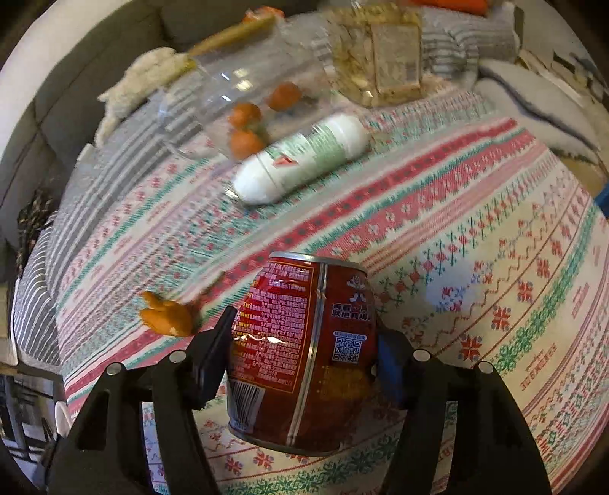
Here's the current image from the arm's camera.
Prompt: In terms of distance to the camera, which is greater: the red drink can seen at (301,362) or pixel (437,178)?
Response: The farther one is pixel (437,178).

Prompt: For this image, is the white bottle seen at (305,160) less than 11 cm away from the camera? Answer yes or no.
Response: no

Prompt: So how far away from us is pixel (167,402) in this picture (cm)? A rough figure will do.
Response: Estimated at 5 cm.

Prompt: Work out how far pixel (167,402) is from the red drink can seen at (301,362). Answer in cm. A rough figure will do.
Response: Looks like 5 cm.

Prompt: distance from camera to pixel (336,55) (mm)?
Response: About 192 mm from the camera.

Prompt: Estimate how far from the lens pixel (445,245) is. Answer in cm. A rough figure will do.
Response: Its depth is about 13 cm.

